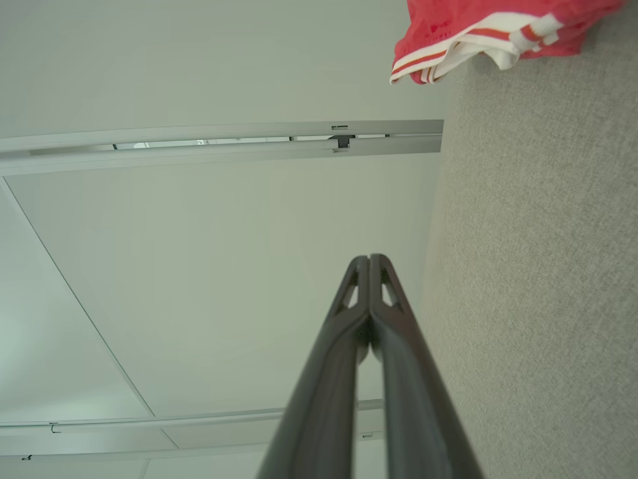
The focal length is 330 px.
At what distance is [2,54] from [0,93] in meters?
0.071

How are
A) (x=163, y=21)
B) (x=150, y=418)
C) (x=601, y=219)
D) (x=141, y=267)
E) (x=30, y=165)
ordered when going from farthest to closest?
(x=150, y=418), (x=141, y=267), (x=30, y=165), (x=163, y=21), (x=601, y=219)

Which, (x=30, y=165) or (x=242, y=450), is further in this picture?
(x=242, y=450)

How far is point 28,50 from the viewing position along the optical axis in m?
0.577

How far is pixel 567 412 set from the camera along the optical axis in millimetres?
168

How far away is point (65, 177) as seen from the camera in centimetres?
69.9

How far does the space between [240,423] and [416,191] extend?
99.6 cm

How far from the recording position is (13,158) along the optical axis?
0.684 meters

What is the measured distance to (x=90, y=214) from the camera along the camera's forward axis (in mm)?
742

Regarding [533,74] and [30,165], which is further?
[30,165]

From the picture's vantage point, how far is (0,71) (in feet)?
1.959

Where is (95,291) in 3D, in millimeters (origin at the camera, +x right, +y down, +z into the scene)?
(-547, 128, 856)

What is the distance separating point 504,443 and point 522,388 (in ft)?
0.219

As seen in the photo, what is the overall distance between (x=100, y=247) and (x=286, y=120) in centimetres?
52.2

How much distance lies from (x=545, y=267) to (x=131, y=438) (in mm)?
1481

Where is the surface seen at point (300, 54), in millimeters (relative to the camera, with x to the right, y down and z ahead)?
(-31, -313, 554)

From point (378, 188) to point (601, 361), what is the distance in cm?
56.1

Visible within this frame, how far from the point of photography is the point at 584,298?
15.0 centimetres

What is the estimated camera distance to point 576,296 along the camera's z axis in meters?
0.155

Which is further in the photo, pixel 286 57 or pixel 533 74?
pixel 286 57

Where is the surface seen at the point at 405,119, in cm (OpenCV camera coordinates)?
(16.2, -22.7, 60.2)

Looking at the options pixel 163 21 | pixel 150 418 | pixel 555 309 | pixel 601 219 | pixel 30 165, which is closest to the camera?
pixel 601 219

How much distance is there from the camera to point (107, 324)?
2.999ft
